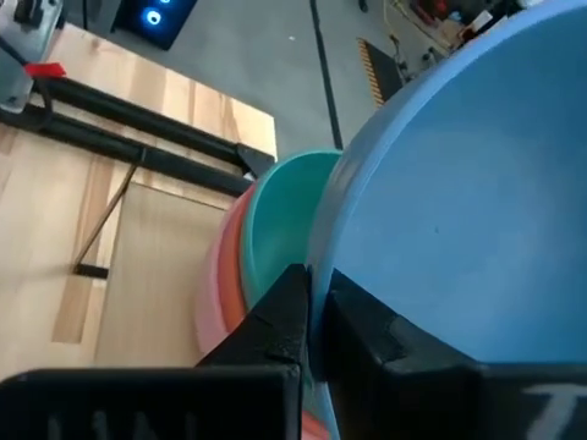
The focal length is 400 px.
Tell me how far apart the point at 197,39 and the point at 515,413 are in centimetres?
220.0

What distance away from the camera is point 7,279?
0.31 m

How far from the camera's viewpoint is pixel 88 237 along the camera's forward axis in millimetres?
368

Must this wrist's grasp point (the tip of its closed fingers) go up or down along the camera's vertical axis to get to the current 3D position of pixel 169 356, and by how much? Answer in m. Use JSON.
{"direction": "down", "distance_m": 0.057}

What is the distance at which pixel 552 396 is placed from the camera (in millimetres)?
36

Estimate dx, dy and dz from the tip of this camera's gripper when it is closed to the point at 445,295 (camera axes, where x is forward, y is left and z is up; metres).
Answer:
(0.039, -0.049, -0.010)

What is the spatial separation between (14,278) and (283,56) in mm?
2324

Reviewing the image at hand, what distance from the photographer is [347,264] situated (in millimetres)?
122

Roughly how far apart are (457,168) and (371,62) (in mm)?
3284

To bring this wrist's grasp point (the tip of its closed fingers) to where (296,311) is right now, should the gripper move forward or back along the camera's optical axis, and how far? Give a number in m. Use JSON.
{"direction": "back", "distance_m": 0.033}

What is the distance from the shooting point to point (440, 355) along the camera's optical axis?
6.3 cm

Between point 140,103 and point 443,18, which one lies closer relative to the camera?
point 140,103

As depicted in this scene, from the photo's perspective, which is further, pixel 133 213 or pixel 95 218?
pixel 95 218

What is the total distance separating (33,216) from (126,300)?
197mm

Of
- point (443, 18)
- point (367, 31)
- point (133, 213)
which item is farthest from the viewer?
point (443, 18)

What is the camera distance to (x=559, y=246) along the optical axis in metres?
0.15

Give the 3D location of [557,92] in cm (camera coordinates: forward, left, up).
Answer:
(12.6, -8.3, 4.0)

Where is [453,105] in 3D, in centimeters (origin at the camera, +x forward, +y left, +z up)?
(11.6, -4.6, 3.3)

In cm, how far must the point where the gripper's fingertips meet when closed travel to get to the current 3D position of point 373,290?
3.0

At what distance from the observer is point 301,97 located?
2.29 meters

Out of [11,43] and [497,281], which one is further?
[11,43]

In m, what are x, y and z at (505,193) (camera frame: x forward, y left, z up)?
(0.144, -0.076, 0.009)

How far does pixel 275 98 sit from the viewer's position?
212.6 cm

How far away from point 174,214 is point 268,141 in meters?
0.35

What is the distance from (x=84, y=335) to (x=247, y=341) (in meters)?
0.32

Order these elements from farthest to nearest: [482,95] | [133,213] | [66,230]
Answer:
[66,230]
[133,213]
[482,95]

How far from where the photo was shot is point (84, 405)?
0.109 ft
